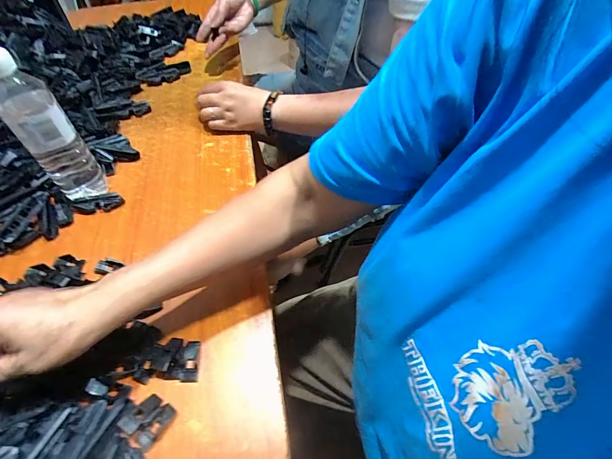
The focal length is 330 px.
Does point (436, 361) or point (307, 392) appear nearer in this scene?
point (436, 361)

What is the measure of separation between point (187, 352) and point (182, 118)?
0.46 meters

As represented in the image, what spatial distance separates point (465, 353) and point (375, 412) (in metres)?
0.13

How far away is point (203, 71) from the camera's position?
0.73 meters

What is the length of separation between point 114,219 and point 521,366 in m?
0.50

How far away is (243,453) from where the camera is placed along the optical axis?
0.972 feet

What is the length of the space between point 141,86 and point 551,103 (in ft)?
2.43

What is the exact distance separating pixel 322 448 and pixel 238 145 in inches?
27.78

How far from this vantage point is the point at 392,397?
27.3 cm

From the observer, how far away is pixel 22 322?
23.8 cm

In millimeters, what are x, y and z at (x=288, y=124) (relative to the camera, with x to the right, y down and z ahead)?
(-32, -175, 552)

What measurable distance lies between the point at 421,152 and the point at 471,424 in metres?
0.17

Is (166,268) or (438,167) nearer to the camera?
(438,167)

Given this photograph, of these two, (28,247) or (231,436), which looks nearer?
(231,436)

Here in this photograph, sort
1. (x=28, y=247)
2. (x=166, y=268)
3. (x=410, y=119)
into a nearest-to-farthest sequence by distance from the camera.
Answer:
(x=410, y=119) < (x=166, y=268) < (x=28, y=247)

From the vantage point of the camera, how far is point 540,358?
17.1 centimetres

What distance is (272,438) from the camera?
30.8 cm

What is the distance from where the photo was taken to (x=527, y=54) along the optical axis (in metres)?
0.17

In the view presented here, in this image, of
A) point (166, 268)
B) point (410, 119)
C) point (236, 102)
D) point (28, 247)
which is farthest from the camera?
point (236, 102)

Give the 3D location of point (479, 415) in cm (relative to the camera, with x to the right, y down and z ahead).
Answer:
(10.0, 10.8, 19.8)

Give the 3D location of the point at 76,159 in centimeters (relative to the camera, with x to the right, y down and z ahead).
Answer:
(-34.3, -10.4, 46.1)

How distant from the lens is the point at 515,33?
16.9 centimetres

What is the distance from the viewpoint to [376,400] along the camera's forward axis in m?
0.30
